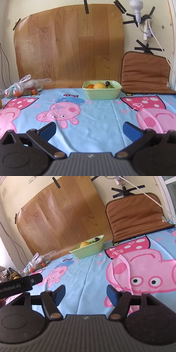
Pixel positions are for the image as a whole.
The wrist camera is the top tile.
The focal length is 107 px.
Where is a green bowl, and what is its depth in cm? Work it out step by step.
Pixel: (101, 94)
Edges: (83, 90), (120, 90)
Apparent size = 120 - 83 = 37 px
Actual size ≈ 15.3 cm
Depth = focal length × actual size / apparent size = 107 × 15.3 / 37 = 44.2 cm
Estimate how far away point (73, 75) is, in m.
0.66
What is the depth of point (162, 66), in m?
0.57
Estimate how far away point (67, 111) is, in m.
0.37
